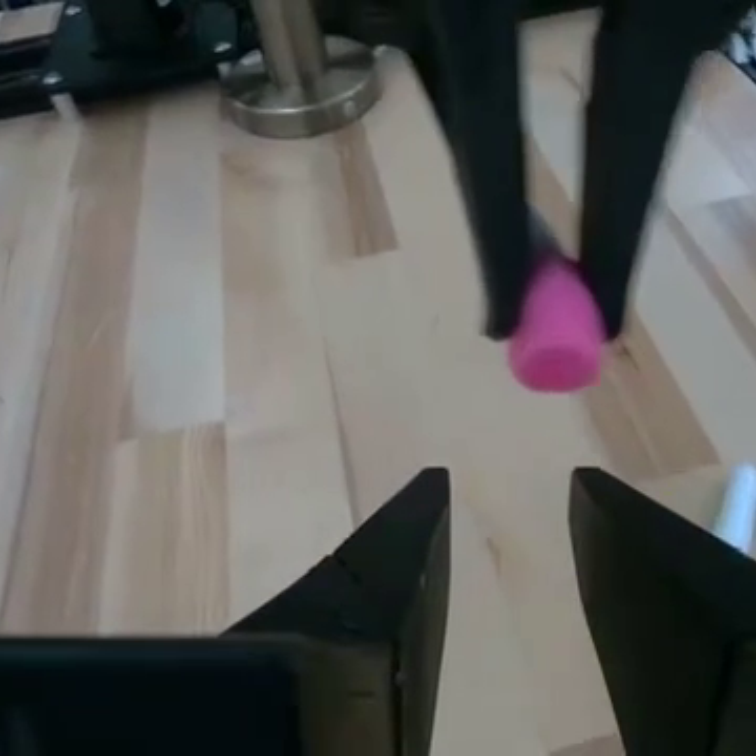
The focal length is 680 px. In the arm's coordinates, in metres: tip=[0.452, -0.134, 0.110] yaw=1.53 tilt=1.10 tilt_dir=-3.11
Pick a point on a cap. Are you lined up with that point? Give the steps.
Cap: pixel (555, 345)
Spot straight below the gripper: (543, 722)
Offset right in the image ≈ 0.008 m
Offset up in the image ≈ 0.011 m
Image right, in the arm's axes = (cos(yaw), sin(yaw)) = (cos(1.53), sin(1.53)) = (0.041, 0.999)
Image up, in the arm's axes = (-sin(yaw), cos(yaw)) = (-0.999, 0.041)
Move = offset right × image right + offset up × image up = 0.008 × (0.041, 0.999) + 0.011 × (-0.999, 0.041) = (-0.011, 0.008) m
Target = tip + move = (0.452, -0.134) + (-0.011, 0.008) = (0.441, -0.126) m
Length of the move = √((-0.011)² + 0.008²) = 0.014 m
Lined up (within 0.02 m)? 0.014 < 0.02, so yes
